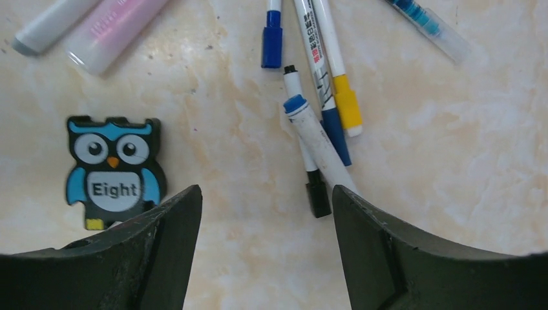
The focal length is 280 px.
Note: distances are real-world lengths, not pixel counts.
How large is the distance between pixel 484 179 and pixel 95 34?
0.29m

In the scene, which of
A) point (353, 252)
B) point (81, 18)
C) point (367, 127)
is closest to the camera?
point (353, 252)

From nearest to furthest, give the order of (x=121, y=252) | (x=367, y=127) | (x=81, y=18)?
(x=121, y=252) → (x=81, y=18) → (x=367, y=127)

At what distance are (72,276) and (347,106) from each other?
16.9 centimetres

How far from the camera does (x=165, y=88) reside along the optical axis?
17.9cm

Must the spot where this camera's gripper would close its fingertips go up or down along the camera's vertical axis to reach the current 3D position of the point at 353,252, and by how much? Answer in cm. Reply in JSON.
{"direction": "down", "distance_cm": 1.7}

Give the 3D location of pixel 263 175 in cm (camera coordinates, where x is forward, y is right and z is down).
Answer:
(19.7, -0.8, 1.3)

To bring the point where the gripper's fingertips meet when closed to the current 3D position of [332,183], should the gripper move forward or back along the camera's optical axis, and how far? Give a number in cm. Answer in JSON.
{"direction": "forward", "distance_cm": 3.6}

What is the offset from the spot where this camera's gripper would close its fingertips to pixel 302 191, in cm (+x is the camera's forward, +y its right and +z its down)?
(5.4, 2.5, 0.5)

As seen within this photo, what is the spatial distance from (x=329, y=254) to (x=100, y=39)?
209mm

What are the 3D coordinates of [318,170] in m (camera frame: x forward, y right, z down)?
(0.191, 0.030, 0.009)

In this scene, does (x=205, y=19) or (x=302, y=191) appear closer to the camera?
(x=205, y=19)

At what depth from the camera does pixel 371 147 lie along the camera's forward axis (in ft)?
0.67

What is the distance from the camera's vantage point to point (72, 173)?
0.533 feet

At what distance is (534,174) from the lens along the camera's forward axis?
0.23 metres

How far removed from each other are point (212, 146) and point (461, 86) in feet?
0.61

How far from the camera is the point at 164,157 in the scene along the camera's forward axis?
18.6 centimetres

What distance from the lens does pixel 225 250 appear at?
202mm

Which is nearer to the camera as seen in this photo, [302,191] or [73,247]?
[73,247]

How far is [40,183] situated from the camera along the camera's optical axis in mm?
178

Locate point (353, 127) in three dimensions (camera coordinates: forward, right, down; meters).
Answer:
(0.187, 0.053, -0.020)

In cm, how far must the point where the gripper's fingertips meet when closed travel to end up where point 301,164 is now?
5.7

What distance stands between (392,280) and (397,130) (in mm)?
151

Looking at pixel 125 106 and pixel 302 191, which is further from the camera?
pixel 302 191

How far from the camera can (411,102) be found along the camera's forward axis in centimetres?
20.3

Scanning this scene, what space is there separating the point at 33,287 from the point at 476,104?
0.859 feet

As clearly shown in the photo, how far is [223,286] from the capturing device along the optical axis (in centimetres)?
20.6
